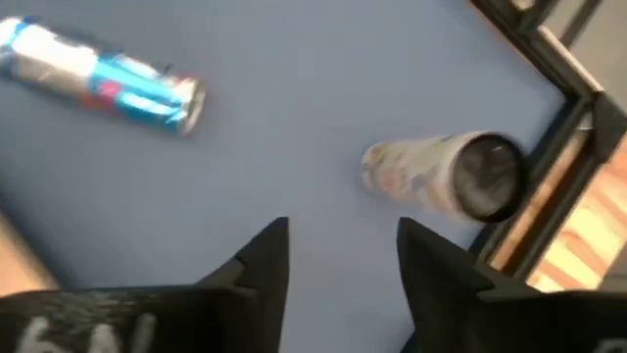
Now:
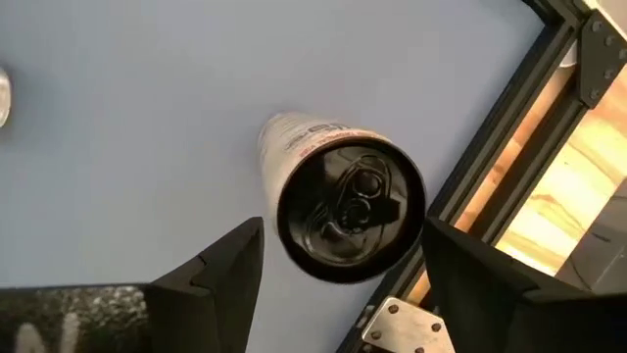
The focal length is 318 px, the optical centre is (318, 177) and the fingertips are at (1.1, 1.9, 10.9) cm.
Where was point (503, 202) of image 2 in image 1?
[538, 234]
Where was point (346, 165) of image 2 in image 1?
[485, 150]
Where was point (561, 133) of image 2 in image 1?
[584, 181]
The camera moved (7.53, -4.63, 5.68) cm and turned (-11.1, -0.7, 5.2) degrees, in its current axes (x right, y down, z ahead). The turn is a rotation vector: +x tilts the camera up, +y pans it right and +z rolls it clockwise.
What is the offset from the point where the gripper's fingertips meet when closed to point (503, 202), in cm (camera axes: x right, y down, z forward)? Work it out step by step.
Same point in image 1: (538, 234)
Lens distortion: small
Without the rotation = (538, 234) rotated by (11.1, 0.7, -5.2) degrees = (543, 152)
Disparity in y = 152 - 202 = -50 px
Pixels from centre = 152 - 177 = -25 px
Depth = (focal length × move down - pixels from centre × move ahead) / disparity = (318 × (-4.63) - (-25) × 5.68) / (-50) = (-1472.34 - (-142)) / (-50) = -1330.34 / (-50) = 26.6 cm
Right of the camera = (x - centre x) × depth / focal length = (503 - 318) × 26.6 / 318 = 15.5 cm
Down from the camera = (y - centre y) × depth / focal length = (202 - 177) × 26.6 / 318 = 2.1 cm
From the fingertips = (right, down, depth) - fingertips = (15.5, 2.1, 26.6) - (1.1, 1.9, 10.9) = (14.4, 0.2, 15.7) cm
Between the fingers? no
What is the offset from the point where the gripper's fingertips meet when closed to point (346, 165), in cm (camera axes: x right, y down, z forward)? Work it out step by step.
Same point in image 1: (485, 150)
Lens distortion: small
Without the rotation = (485, 150) rotated by (11.1, 0.7, -5.2) degrees = (491, 70)
Disparity in x = 491 - 346 = 145 px
Pixels from centre = 491 - 318 = 173 px
Depth = (focal length × move right - pixels from centre × move ahead) / disparity = (318 × 7.53 - 173 × 5.68) / 145 = (2394.54 - 982.64) / 145 = 1411.9 / 145 = 9.7 cm
Right of the camera = (x - centre x) × depth / focal length = (346 - 318) × 9.7 / 318 = 0.9 cm
Down from the camera = (y - centre y) × depth / focal length = (165 - 177) × 9.7 / 318 = -0.4 cm
From the fingertips = (right, down, depth) - fingertips = (0.9, -0.4, 9.7) - (1.1, 1.9, 10.9) = (-0.2, -2.3, -1.2) cm
Between the fingers? no
